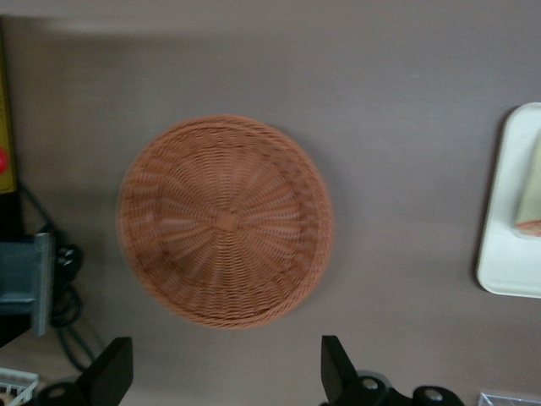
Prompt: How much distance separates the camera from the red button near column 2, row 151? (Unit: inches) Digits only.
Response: 18.7

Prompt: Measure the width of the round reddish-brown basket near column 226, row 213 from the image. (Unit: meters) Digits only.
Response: 0.288

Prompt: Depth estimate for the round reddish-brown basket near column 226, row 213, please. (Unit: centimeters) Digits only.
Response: 47.9

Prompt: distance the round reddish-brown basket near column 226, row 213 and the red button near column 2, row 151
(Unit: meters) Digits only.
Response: 0.337

